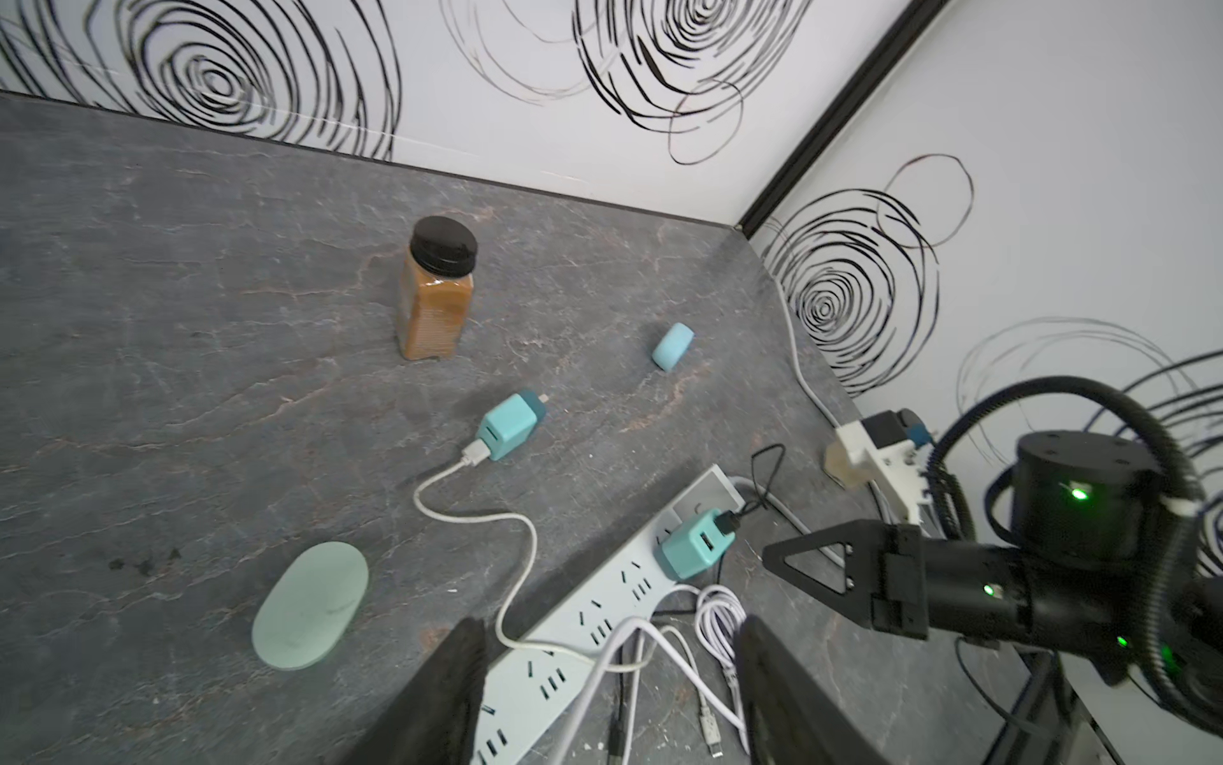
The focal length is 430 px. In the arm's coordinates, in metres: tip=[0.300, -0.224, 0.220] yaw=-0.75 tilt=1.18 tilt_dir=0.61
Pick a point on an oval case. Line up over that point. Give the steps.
Oval case: at (311, 604)
Where the gripper would land: (439, 697)
Error right in the picture ≈ -0.076 m
Error up in the picture ≈ 0.035 m
Picture right, in the arm's axes = (cos(yaw), sin(yaw)) = (cos(-0.75), sin(-0.75)) = (0.732, -0.682)
Picture up, in the arm's axes = (-sin(yaw), cos(yaw)) = (0.682, 0.732)
Move = error right * picture right + error up * picture up = -0.076 * (0.732, -0.682) + 0.035 * (0.682, 0.732) = (-0.032, 0.077) m
Target = tip + move = (0.300, -0.224) + (-0.032, 0.077) = (0.268, -0.147) m
Length of the move = sqrt((-0.032)^2 + 0.077^2) = 0.083 m
Lined up before the move (within 0.02 m)? 0.083 >= 0.02, so no
